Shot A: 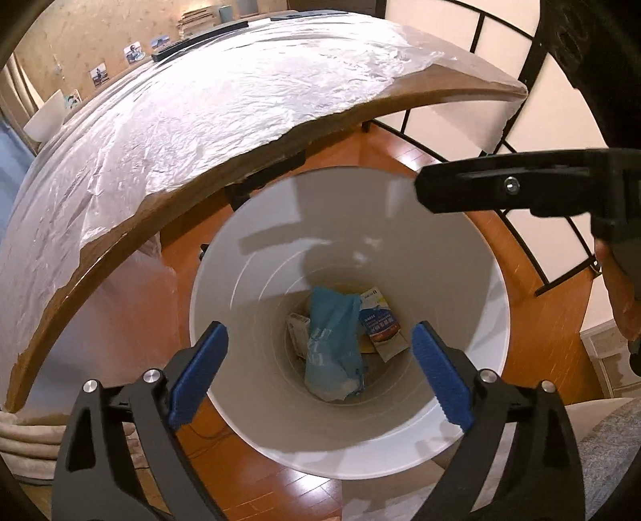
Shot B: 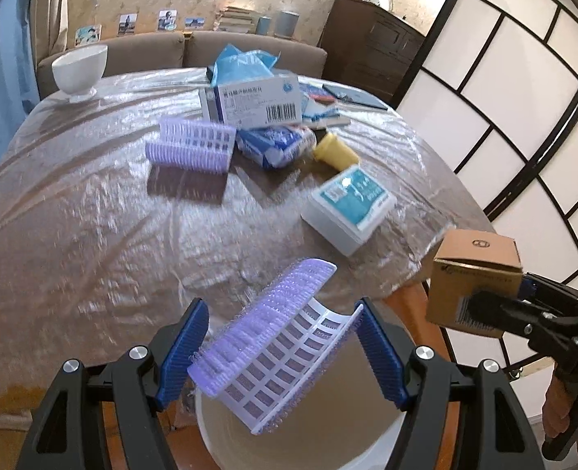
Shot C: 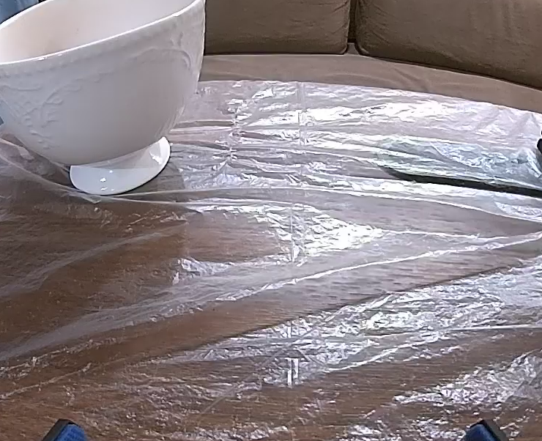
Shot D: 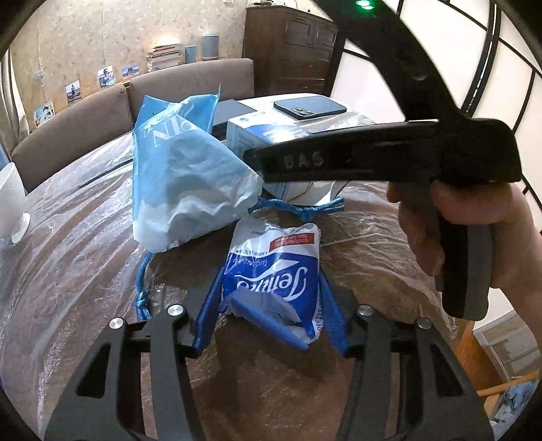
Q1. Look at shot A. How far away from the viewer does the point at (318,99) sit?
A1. 0.117 m

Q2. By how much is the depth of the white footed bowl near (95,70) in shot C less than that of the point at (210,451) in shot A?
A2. 0.552 m

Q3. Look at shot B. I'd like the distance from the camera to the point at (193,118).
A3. 0.234 m

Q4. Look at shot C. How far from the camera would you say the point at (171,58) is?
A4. 0.135 m

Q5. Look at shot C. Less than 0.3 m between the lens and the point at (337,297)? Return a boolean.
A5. true

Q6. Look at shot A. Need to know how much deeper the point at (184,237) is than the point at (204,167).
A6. 0.948 m

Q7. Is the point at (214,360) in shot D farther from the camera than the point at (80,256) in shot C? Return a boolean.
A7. false

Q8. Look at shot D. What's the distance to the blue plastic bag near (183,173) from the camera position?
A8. 0.110 m

